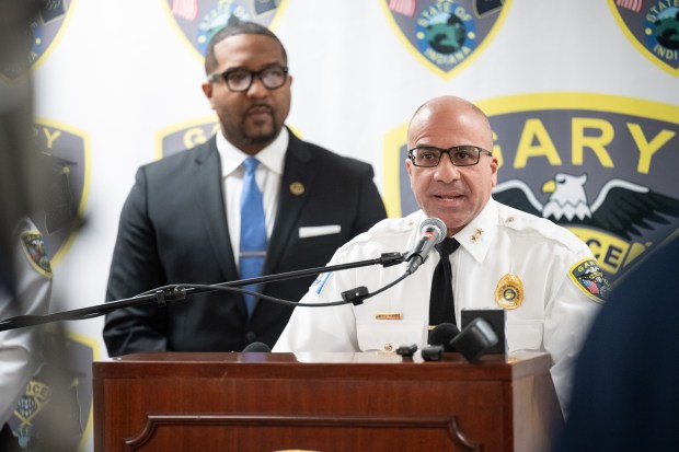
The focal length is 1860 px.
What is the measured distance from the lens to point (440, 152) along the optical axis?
235 inches

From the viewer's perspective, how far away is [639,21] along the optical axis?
7.12m

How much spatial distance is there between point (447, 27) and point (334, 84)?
520mm

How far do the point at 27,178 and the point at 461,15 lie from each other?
450 cm

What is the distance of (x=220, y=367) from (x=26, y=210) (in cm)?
76

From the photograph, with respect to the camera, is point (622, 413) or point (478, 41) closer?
point (622, 413)

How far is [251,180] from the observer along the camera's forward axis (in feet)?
24.7

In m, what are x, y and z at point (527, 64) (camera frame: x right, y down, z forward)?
(0.74, -0.64, 7.30)

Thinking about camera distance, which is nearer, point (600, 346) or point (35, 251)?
point (600, 346)

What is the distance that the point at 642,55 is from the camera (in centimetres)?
710

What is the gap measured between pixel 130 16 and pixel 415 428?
4587 mm

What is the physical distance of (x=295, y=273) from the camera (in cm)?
411

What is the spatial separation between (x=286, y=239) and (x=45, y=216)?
1.17 meters

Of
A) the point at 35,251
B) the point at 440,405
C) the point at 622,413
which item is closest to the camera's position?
the point at 622,413

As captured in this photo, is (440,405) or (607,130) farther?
(607,130)

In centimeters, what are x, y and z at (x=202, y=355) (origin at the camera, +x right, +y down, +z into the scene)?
(-31, 29, 423)

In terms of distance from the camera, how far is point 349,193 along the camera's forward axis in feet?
24.6

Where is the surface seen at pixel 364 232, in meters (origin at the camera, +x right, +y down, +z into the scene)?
(0.09, 0.02, 6.99)

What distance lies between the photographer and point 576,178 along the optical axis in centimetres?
713

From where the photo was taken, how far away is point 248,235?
7.38 m

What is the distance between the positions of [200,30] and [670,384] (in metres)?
6.55

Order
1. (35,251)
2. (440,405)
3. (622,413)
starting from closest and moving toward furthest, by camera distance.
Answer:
1. (622,413)
2. (440,405)
3. (35,251)

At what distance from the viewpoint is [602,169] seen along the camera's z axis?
710cm
